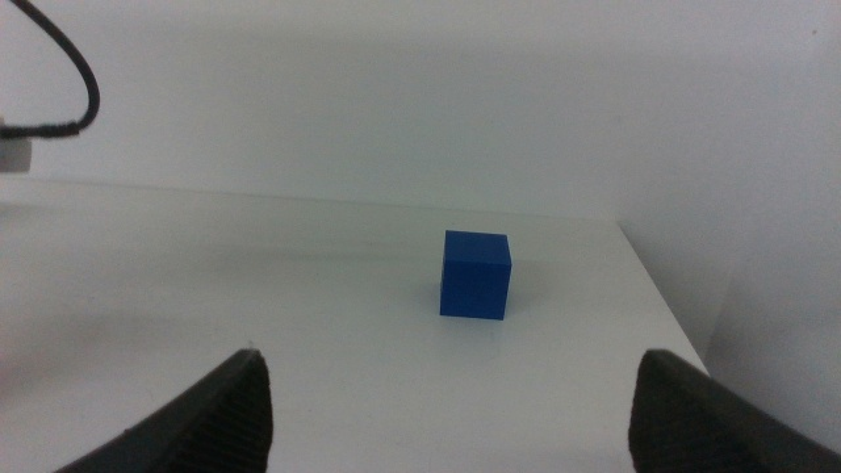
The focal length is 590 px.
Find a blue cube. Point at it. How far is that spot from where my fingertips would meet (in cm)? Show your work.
Where the fingertips would meet: at (453, 393), depth ≈ 11.9 cm
Blue cube: at (477, 255), depth ≈ 44.4 cm
Ahead = object depth - fingertip depth = 44.4 - 11.9 = 32.5 cm
Right of the fingertips ≈ 3.6 cm
Down from the fingertips ≈ -1.6 cm
Distance = √(ahead² + right² + down²) = √(32.5² + 3.6² + (-1.6)²) = 32.7 cm
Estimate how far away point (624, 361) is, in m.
0.439
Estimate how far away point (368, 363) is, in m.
0.410
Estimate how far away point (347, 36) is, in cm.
57.9
